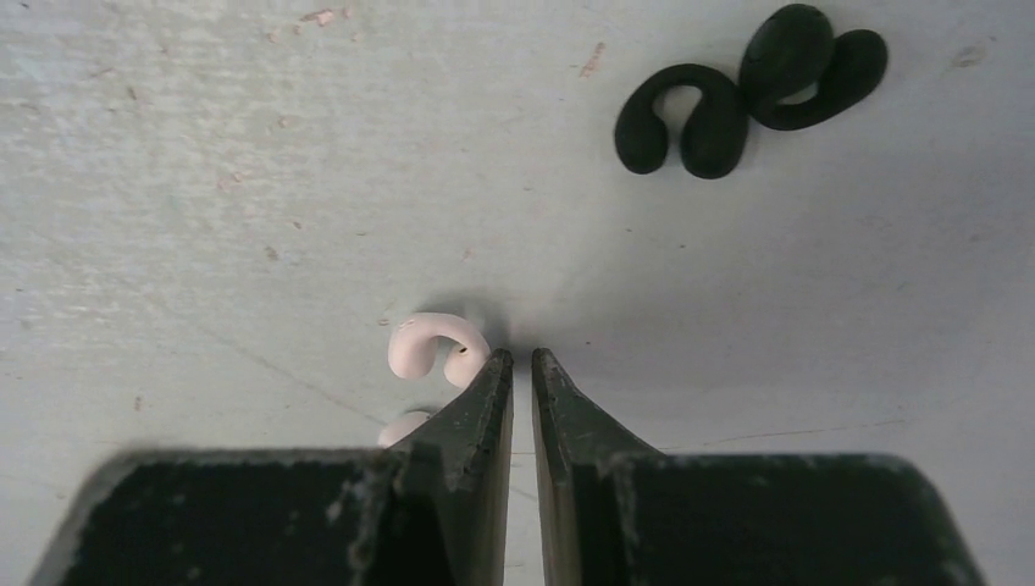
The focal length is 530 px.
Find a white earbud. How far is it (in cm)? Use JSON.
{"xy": [429, 326], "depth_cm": 13.9}
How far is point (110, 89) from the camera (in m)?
0.110
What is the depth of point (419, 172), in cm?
12.1
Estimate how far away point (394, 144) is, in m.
0.117
